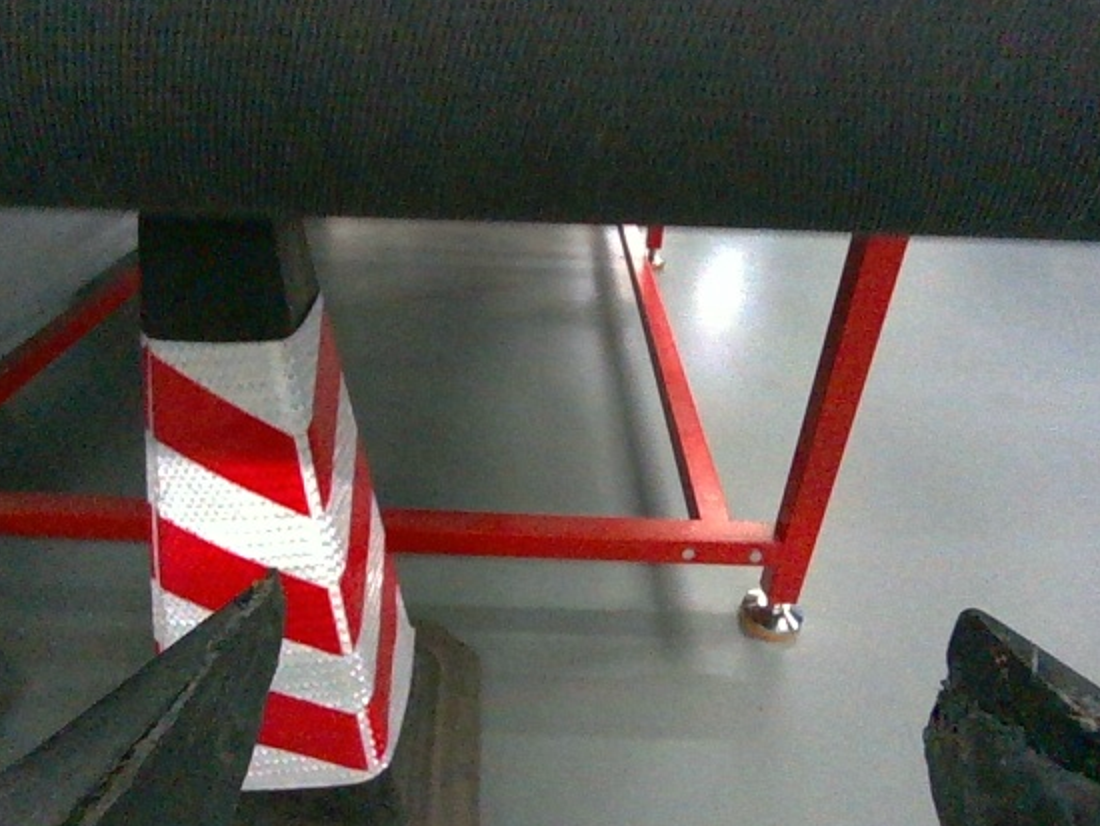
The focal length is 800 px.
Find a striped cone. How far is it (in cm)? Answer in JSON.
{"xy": [259, 463], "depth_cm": 56.8}
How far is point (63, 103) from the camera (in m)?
0.135
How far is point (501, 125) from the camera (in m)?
0.137
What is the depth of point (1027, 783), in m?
0.080
